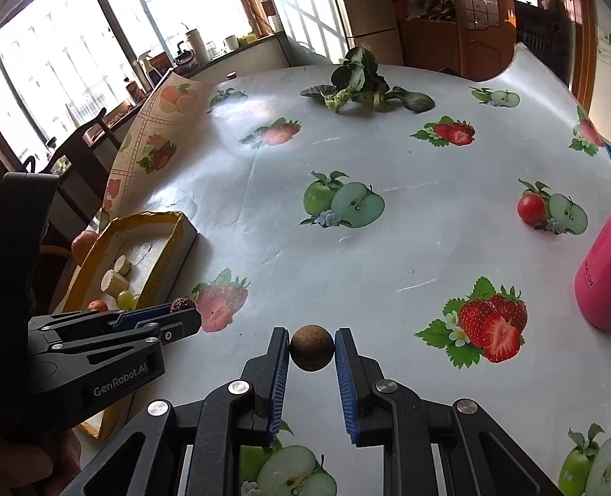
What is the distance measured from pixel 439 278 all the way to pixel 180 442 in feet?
0.70

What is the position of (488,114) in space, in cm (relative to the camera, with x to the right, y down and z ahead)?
(27.9, -21.3, 31.0)

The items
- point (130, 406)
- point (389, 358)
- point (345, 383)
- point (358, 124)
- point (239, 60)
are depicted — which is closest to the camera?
point (345, 383)

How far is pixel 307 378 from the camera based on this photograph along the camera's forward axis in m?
0.19

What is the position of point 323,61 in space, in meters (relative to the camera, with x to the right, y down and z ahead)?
(0.109, -1.174, 1.398)

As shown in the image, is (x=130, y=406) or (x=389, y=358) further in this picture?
(x=130, y=406)

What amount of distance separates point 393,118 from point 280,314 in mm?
314

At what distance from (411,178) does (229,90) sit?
42.9 centimetres

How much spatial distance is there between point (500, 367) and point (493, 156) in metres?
0.25

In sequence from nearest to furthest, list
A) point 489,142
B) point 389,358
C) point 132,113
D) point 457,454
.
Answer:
point 457,454 < point 389,358 < point 489,142 < point 132,113

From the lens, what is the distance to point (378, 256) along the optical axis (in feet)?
0.79

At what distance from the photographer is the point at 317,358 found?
112mm

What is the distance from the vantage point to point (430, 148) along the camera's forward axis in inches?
11.81

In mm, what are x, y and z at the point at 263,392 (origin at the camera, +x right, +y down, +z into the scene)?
(-14, 45, 75)

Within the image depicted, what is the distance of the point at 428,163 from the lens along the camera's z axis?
0.29 m

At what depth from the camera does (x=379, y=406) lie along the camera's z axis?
71 millimetres

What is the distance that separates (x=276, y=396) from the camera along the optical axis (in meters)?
0.08

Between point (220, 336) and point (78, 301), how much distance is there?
0.28m

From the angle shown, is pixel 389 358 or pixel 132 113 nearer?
pixel 389 358

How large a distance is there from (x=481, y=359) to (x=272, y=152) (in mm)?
348

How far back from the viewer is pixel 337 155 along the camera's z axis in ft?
1.08

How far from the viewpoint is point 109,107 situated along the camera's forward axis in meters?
1.06

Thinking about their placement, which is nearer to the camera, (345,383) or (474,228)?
(345,383)
